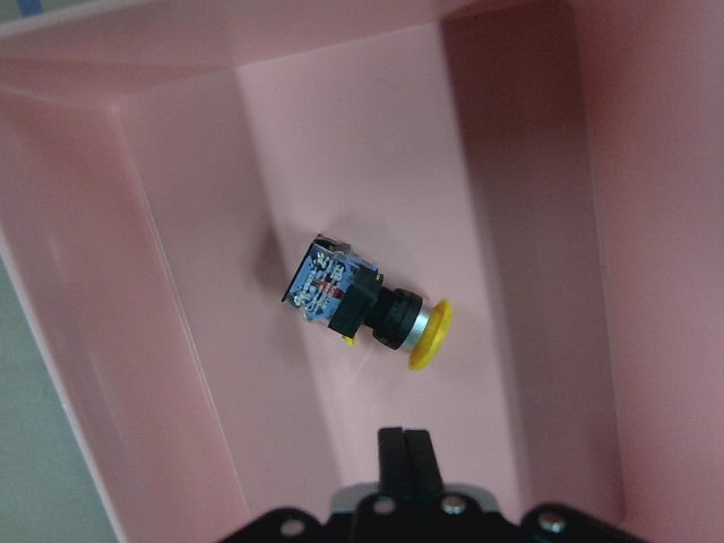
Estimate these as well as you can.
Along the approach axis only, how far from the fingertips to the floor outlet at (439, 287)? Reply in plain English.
I can't spot any floor outlet.
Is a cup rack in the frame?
No
